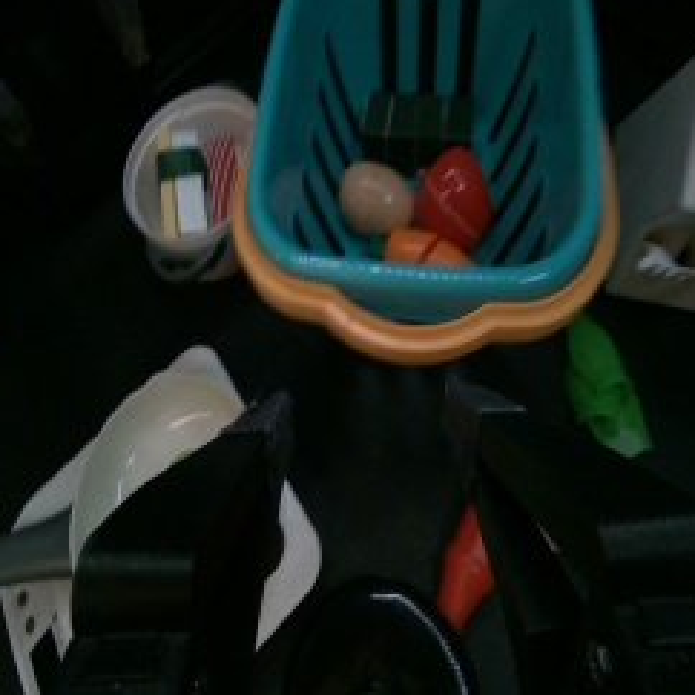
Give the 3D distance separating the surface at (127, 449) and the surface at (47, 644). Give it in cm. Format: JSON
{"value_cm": 9.7}

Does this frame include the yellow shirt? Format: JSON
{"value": false}

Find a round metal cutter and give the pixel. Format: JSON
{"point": null}

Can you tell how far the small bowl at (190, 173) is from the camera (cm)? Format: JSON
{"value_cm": 33.7}

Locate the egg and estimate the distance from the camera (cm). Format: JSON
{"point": [377, 193], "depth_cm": 31.5}

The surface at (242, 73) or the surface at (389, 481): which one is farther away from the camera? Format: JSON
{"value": "surface at (242, 73)"}

